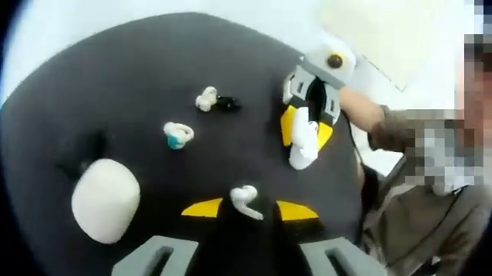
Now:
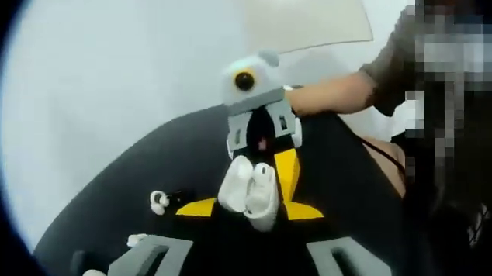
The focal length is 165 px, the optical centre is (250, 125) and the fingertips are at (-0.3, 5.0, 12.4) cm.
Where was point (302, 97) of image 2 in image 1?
[342, 93]
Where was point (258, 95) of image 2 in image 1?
[331, 75]
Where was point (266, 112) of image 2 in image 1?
[324, 88]
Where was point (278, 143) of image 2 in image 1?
[324, 116]
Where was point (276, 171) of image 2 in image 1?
[317, 134]
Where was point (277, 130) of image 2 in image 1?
[327, 107]
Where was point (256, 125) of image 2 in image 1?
[314, 87]
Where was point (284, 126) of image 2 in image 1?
[331, 109]
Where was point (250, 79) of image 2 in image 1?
[338, 63]
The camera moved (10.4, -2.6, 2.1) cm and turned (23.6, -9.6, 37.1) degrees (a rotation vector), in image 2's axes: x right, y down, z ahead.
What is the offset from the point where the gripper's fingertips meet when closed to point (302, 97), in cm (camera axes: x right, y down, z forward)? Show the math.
In image 1: (342, 93)
Lens distortion: too large to triangulate
Estimated depth ≈ 28.9 cm
Right of the camera ≈ 9.5 cm
Down from the camera ≈ -5.1 cm
Offset = (right, down, depth) - fingertips = (9.5, -5.1, 28.9) - (-0.3, 5.0, 12.4) = (9.8, -10.1, 16.5) cm
Between the fingers? no
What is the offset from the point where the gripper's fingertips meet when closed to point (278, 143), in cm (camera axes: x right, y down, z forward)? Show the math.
In image 1: (324, 116)
Lens distortion: too large to triangulate
Estimated depth ≈ 16.6 cm
Right of the camera = (x - centre x) × depth / focal length = (278 - 250) × 16.6 / 165 = 2.8 cm
Down from the camera = (y - centre y) × depth / focal length = (143 - 125) × 16.6 / 165 = 1.8 cm
Offset = (right, down, depth) - fingertips = (2.8, 1.8, 16.6) - (-0.3, 5.0, 12.4) = (3.1, -3.2, 4.2) cm
Between the fingers? no
